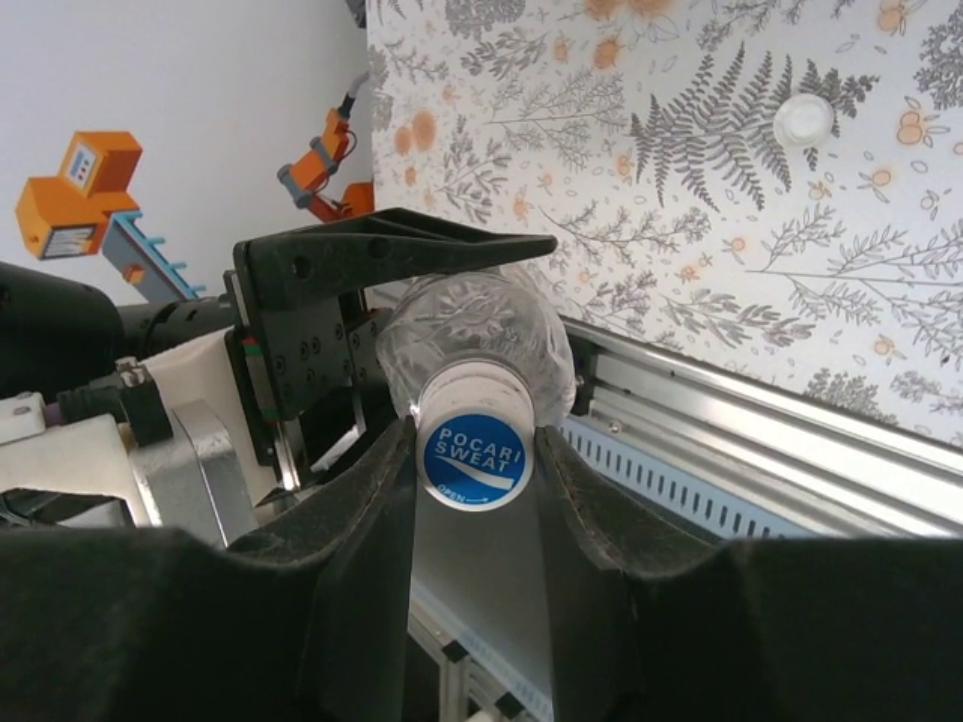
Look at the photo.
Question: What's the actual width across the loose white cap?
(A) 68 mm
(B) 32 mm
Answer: B

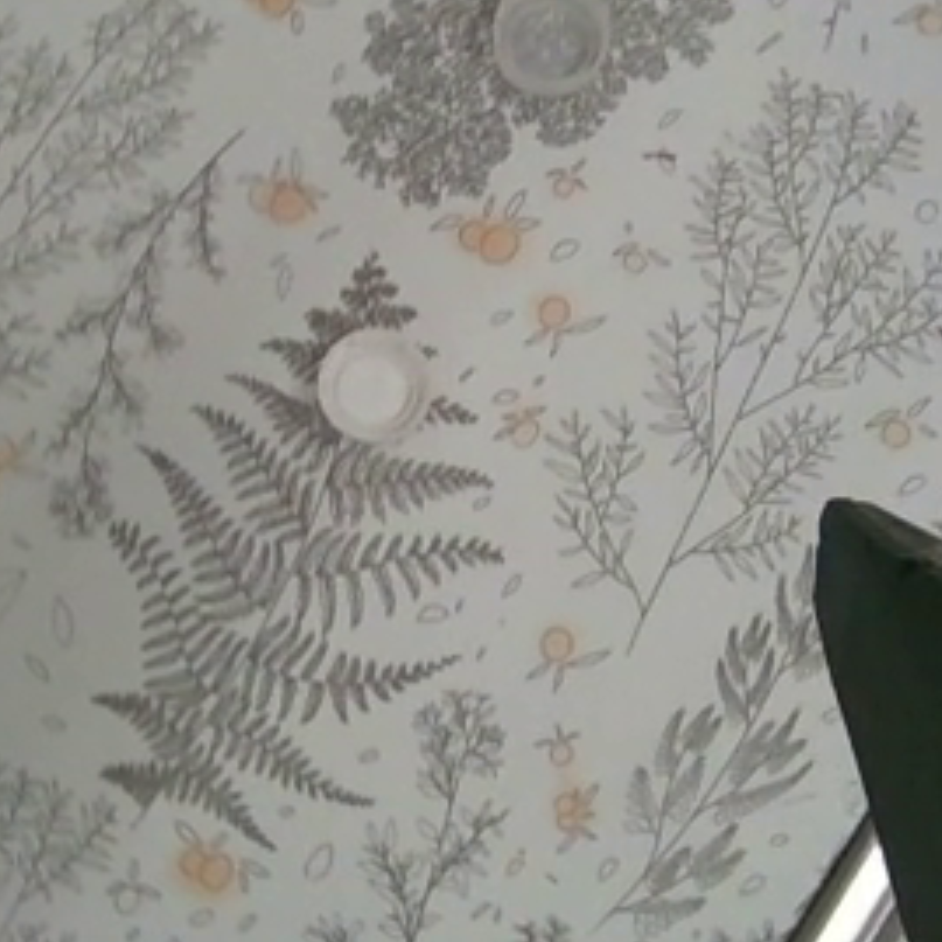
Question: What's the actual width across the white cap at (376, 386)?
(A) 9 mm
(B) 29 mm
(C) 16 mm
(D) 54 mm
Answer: B

